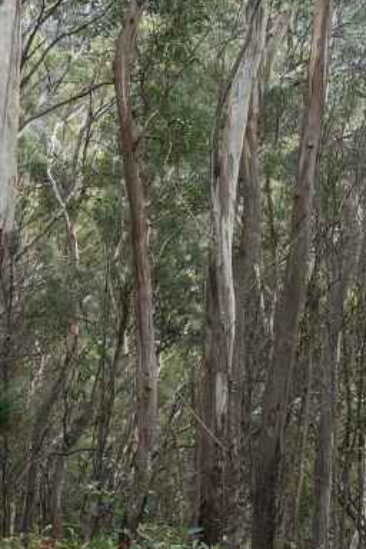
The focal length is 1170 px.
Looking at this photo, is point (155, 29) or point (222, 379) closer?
point (222, 379)

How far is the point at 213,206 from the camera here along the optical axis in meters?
12.5

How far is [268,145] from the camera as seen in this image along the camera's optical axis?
61.9ft

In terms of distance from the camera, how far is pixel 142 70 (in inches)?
680

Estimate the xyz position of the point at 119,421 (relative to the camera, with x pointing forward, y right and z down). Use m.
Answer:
(28.86, -1.57, 3.61)

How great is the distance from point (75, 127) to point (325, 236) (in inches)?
429

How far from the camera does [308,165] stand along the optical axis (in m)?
12.5

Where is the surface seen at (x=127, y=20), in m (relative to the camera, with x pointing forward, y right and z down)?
(12.61, -0.58, -2.68)

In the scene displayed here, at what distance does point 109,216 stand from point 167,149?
2.53 meters

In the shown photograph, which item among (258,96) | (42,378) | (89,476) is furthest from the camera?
(42,378)

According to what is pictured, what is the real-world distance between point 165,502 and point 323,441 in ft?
37.9

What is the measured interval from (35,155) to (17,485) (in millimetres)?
6516

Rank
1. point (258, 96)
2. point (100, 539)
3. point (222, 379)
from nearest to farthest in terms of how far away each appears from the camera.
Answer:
point (100, 539), point (222, 379), point (258, 96)

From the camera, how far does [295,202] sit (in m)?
12.8

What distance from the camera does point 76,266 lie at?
69.6 ft

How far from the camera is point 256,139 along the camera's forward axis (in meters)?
14.7

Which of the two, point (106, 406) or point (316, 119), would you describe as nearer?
point (316, 119)

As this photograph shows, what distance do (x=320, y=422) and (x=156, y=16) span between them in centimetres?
721

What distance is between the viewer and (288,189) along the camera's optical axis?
20.0 metres

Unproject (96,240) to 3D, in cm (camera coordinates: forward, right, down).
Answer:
(2541, -186, -72)

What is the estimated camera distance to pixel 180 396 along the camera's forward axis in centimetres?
2423

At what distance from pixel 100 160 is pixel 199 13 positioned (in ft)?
17.9

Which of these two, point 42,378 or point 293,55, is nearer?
point 293,55
